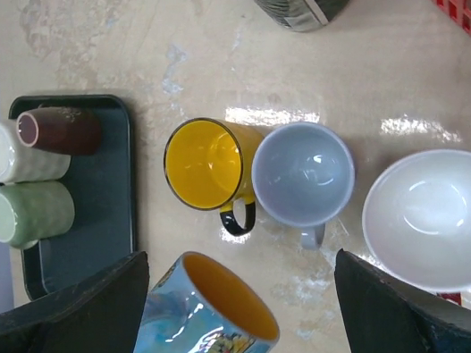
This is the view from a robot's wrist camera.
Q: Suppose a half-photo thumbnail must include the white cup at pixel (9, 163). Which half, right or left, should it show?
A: left
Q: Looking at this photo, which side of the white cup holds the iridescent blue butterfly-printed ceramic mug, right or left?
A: right
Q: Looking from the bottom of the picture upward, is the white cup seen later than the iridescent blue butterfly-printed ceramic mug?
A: yes
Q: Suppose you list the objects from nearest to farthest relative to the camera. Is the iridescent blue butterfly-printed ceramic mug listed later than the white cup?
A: no
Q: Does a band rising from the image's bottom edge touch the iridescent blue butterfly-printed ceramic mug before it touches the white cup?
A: yes
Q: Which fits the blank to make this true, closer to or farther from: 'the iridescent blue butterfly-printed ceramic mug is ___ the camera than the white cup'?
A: closer to
